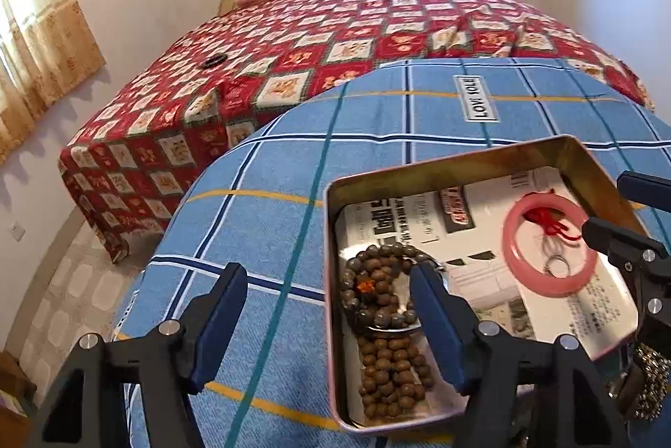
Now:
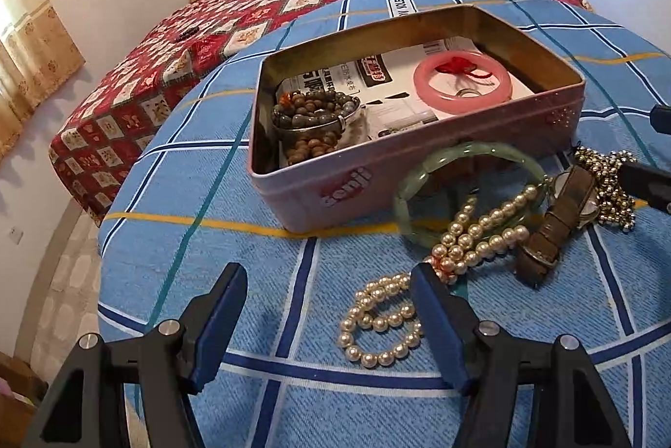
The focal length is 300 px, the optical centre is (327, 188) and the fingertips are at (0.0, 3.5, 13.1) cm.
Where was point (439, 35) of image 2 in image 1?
[529, 163]
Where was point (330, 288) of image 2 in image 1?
out of view
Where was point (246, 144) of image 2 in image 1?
[299, 294]
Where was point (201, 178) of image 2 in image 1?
[245, 334]
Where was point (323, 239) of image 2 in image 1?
[393, 442]
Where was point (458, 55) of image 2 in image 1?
[549, 202]
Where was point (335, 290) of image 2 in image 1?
out of view
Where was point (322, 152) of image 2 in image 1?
[409, 370]
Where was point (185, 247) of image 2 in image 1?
[237, 430]
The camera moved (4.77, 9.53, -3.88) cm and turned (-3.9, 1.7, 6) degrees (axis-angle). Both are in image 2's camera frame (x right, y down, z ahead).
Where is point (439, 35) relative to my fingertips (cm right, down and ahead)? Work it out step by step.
Match in image 1: (529, 163)
Lens distortion: too large to triangulate
Depth ≈ 24.1 cm
Right of the camera ≈ 10.6 cm
Down from the camera ≈ -14.3 cm
Offset = (right, down, depth) − fingertips = (10.6, -14.3, 24.1) − (0.0, 3.5, 13.1) = (10.6, -17.8, 11.0) cm
Would closing now pinch that exact spot? no
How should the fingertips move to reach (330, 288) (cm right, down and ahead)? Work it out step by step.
Match in image 1: out of view, so can't triangulate
Depth ≈ 14.0 cm
Right of the camera = (x − centre x) × depth ÷ focal length = (330 − 327) × 14.0 ÷ 300 = 0.1 cm
Down from the camera = (y − centre y) × depth ÷ focal length = (288 − 188) × 14.0 ÷ 300 = 4.7 cm
Offset = (right, down, depth) − fingertips = (0.1, 4.7, 14.0) − (0.0, 3.5, 13.1) = (0.1, 1.2, 0.9) cm
Would closing now pinch that exact spot? maybe
